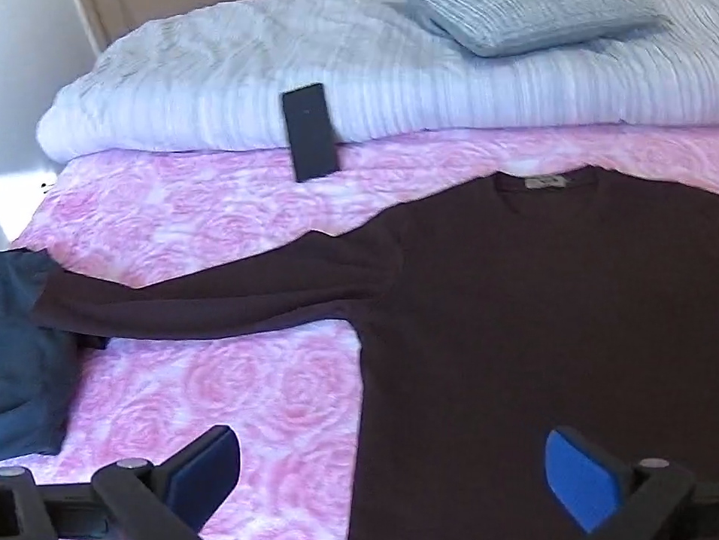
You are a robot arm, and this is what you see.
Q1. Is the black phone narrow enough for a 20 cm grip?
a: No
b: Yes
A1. b

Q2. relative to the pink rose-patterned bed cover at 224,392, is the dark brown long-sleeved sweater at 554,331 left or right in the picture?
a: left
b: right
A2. b

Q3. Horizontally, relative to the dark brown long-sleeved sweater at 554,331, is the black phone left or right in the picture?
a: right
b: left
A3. b

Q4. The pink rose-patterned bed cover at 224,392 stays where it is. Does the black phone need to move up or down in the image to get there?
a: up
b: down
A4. b

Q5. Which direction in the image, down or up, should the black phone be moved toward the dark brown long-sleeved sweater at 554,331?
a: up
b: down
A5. b

